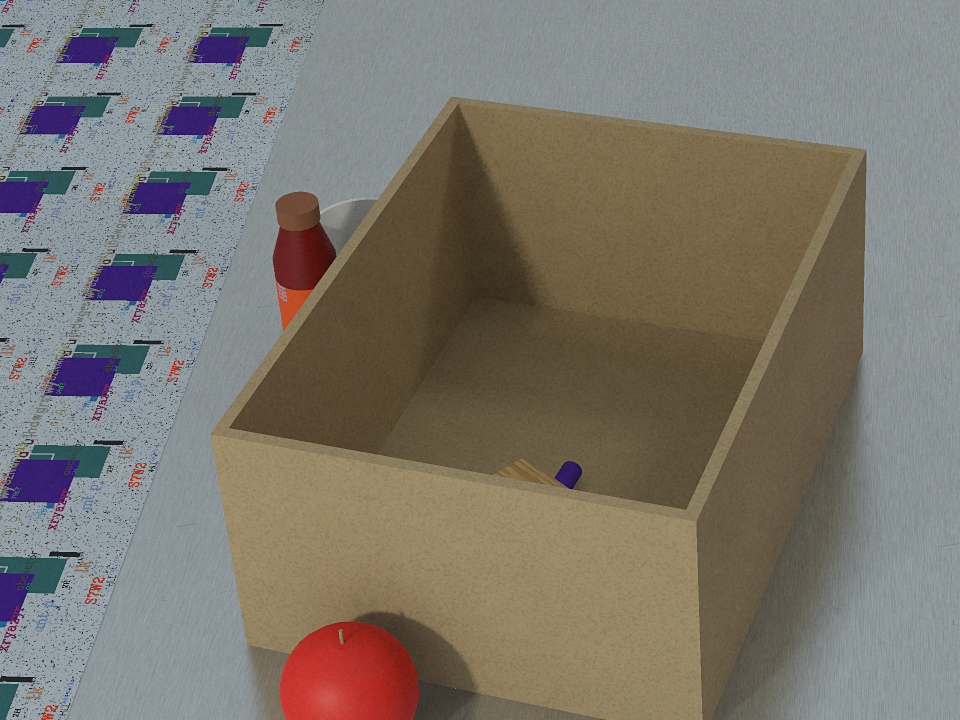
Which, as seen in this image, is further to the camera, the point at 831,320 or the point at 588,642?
the point at 831,320

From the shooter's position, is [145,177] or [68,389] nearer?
[68,389]

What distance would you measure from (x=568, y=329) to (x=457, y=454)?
16.0cm

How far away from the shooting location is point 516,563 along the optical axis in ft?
4.820

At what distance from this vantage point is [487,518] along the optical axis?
1456mm

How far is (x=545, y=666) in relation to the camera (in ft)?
4.960

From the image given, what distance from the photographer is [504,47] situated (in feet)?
7.173

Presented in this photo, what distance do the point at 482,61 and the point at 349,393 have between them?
22.68 inches

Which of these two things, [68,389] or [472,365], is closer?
[472,365]

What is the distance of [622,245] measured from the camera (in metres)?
1.805

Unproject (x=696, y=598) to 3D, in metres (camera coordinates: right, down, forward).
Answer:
(0.123, 0.136, 1.434)

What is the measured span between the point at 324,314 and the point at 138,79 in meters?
1.926

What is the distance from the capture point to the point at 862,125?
2.041 meters

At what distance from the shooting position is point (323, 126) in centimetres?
210.2

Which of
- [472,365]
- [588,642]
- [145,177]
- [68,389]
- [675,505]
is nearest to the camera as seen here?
[588,642]

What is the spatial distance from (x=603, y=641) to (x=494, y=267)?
0.448m

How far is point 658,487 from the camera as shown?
1688mm

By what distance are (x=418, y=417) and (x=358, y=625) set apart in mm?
297

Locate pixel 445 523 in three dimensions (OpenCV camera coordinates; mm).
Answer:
(-20, 95, 1471)

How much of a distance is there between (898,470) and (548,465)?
0.771 ft

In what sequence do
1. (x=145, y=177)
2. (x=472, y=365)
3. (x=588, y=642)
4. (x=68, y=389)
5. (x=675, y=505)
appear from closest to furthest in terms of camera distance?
(x=588, y=642)
(x=675, y=505)
(x=472, y=365)
(x=68, y=389)
(x=145, y=177)

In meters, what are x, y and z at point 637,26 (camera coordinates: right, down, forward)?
(0.137, -0.291, 2.199)

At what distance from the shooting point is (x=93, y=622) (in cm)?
257.5
